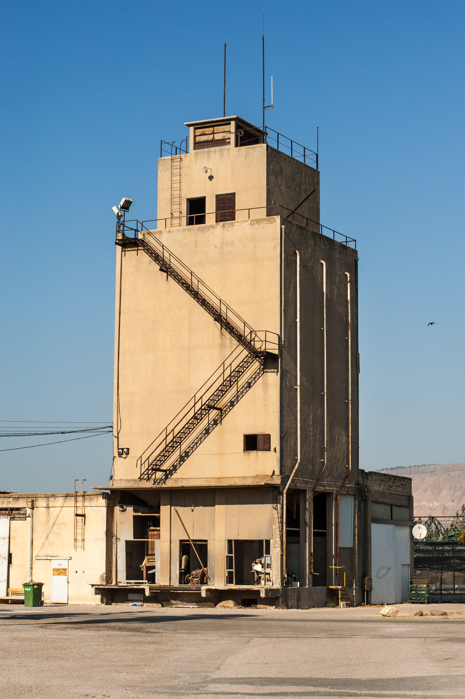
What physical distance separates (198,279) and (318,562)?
1475 centimetres

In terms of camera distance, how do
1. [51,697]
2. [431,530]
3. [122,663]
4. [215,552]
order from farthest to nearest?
1. [431,530]
2. [215,552]
3. [122,663]
4. [51,697]

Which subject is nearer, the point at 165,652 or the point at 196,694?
the point at 196,694

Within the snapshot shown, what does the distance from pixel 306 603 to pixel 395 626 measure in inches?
525

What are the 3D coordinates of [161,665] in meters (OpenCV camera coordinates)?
(-1.33, 5.91, 16.92)

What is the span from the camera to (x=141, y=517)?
42688mm

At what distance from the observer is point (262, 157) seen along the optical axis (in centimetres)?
4394

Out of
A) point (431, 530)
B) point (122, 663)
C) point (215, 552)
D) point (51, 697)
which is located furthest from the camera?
point (431, 530)

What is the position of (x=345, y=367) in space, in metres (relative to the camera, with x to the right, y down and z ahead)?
(5.62, 0.90, 44.97)

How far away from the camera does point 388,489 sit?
4884 cm

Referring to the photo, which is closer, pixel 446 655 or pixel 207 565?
pixel 446 655

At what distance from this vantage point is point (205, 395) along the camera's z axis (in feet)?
135

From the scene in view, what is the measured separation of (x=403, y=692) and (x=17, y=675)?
6439 mm

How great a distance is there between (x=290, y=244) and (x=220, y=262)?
3335mm

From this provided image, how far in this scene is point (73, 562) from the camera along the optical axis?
4225 centimetres

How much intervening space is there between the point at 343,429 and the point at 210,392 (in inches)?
291

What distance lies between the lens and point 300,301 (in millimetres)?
41562

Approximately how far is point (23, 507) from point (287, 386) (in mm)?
14309

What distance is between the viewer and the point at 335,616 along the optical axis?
34.0 m

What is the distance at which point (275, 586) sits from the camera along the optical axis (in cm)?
3834

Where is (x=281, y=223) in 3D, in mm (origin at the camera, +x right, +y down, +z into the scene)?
(2231, -5705, 41125)

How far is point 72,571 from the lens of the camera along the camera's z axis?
42219 millimetres

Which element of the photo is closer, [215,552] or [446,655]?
[446,655]
